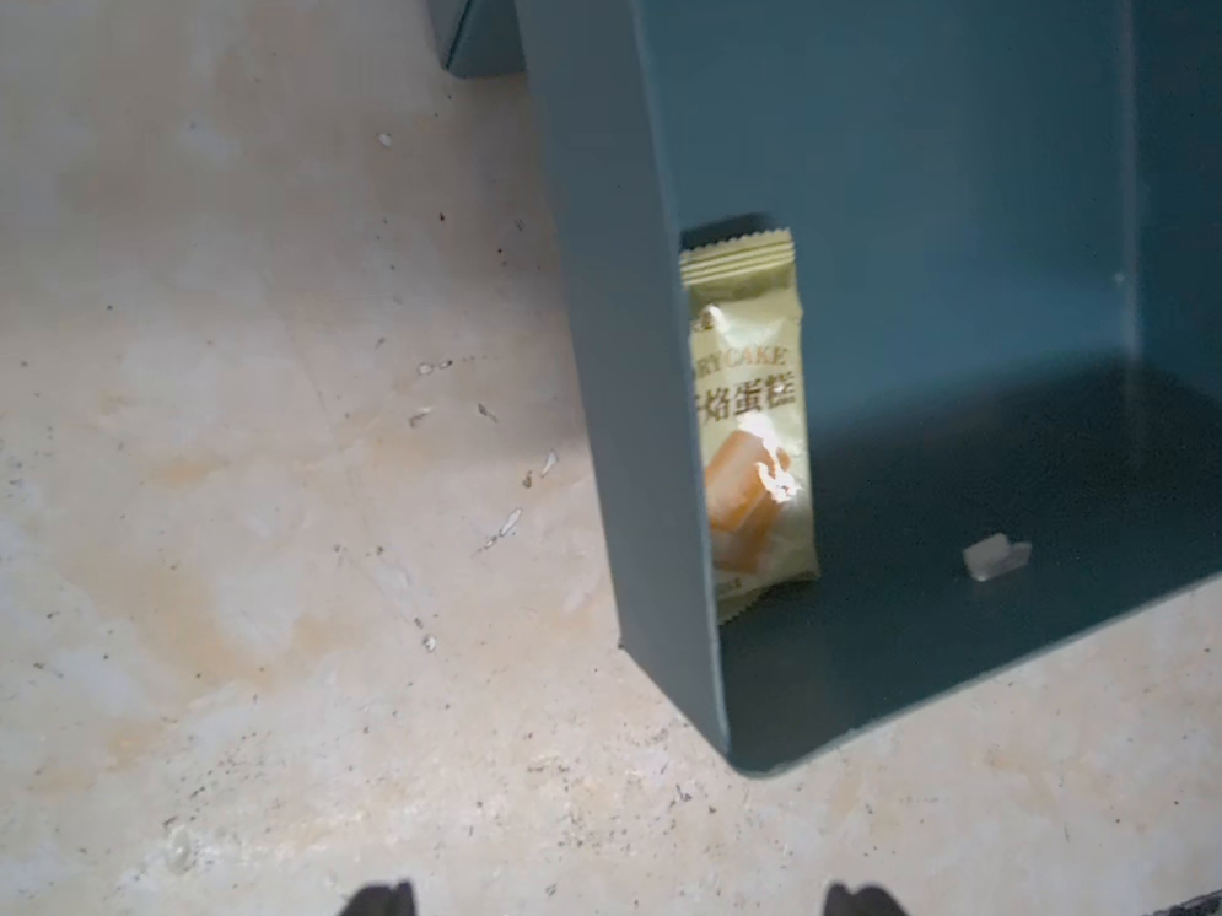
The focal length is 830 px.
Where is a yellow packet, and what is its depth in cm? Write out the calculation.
Location: (737, 273)
Edge pixels: (735, 238), (772, 585)
Size in the image = sqrt((772 - 735)**2 + (585 - 238)**2) = 349 px
Actual size ~ 7.6 cm
Distance = focal length * actual size / size in the image = 830 * 7.6 / 349 = 18.1 cm
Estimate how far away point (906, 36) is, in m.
0.202
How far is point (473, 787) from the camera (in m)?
0.266
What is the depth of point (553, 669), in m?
0.273
